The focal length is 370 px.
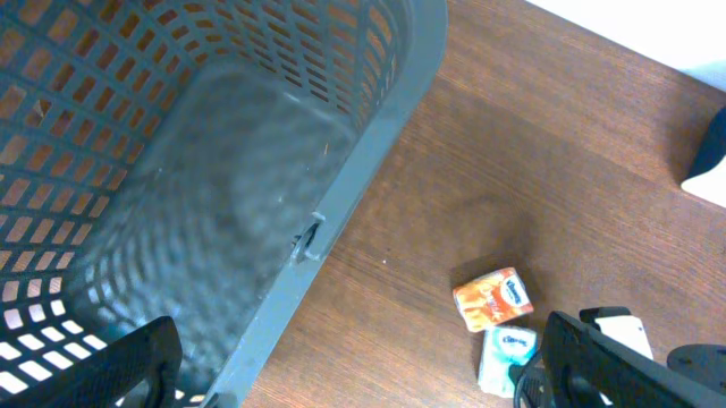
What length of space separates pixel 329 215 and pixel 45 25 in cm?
28.9

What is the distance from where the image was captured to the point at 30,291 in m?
0.38

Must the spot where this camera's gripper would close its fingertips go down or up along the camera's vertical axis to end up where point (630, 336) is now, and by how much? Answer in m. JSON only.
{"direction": "down", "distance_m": 0.081}

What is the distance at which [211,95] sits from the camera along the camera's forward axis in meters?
0.45

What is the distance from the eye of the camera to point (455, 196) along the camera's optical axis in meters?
0.46

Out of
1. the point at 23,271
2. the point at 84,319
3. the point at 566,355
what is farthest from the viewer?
the point at 84,319

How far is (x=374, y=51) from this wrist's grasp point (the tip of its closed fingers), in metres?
0.23

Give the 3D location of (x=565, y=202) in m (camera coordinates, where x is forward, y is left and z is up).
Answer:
(0.456, -0.250, 0.004)

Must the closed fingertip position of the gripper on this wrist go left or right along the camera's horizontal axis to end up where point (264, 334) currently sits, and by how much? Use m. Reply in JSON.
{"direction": "left", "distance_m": 0.048}

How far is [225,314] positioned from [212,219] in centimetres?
11.2

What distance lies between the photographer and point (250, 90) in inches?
17.86

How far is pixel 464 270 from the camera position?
450 millimetres

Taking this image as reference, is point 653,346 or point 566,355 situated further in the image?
point 653,346

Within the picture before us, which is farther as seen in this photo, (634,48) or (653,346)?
(634,48)

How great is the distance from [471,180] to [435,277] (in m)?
0.13

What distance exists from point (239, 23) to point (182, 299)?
312mm

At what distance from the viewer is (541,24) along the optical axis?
0.48 m

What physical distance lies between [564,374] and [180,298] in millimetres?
437

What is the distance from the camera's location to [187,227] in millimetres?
438

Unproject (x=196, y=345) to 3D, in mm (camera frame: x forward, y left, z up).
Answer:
(422, 194, -161)

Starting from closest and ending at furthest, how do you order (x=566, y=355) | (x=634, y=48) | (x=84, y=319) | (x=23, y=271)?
(x=566, y=355)
(x=23, y=271)
(x=84, y=319)
(x=634, y=48)

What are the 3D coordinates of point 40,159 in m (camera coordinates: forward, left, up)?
(0.330, 0.294, 0.042)

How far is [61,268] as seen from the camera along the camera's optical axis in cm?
41.0

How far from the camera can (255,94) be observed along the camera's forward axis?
453 millimetres

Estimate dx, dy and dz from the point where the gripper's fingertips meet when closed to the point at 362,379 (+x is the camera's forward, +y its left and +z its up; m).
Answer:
(0.344, 0.002, -0.175)

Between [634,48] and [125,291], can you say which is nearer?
[125,291]

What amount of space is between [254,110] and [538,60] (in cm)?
36.9
